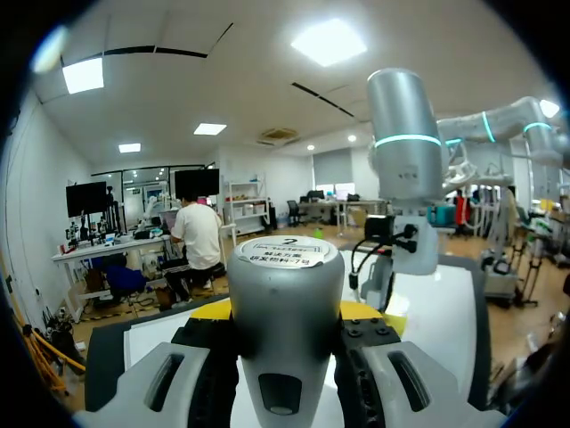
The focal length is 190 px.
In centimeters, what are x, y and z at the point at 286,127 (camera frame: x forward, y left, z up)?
(394.5, 7.6, 211.7)

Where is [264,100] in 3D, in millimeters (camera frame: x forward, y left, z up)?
(2624, 405, 1973)

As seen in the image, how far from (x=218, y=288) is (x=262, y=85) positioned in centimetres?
280.5

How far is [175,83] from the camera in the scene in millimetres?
1637

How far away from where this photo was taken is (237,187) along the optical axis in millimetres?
5045

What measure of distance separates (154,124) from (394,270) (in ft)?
13.33

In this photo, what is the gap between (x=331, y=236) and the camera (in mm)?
4355

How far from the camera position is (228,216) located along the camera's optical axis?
15.411ft

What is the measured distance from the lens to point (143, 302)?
1563 millimetres

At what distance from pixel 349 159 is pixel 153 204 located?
5243 mm

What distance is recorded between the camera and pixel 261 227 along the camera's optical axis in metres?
5.37

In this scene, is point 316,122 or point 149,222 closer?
point 149,222

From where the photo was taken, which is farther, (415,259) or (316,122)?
(316,122)

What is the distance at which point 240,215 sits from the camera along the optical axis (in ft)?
16.12

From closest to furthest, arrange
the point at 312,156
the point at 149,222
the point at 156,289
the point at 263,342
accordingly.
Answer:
the point at 263,342
the point at 156,289
the point at 149,222
the point at 312,156

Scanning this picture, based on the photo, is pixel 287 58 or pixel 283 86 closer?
pixel 287 58

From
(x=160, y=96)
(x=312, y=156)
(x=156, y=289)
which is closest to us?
(x=156, y=289)

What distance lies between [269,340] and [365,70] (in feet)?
9.14

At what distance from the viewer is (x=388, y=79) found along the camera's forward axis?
0.549 feet

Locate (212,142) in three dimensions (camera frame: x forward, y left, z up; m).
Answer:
(4.284, 1.993, 2.026)

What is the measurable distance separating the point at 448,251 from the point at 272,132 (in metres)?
4.43

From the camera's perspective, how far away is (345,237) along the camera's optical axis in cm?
421.5

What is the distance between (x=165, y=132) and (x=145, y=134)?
46.6cm
